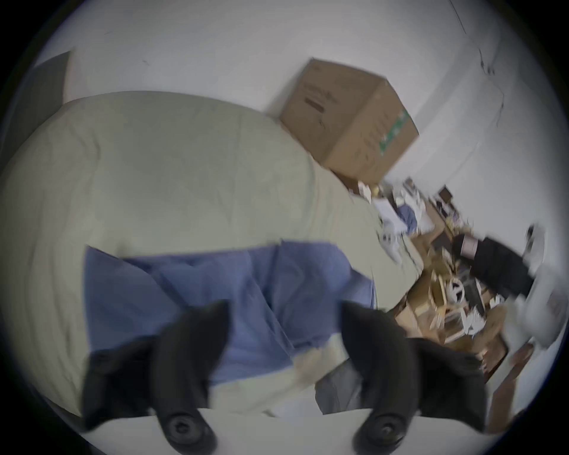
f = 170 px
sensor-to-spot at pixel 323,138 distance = 69.3 cm
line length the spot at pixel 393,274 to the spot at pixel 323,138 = 63.3 cm
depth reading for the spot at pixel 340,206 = 53.3 cm
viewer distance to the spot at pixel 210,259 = 20.2 cm
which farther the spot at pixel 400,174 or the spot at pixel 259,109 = The spot at pixel 400,174
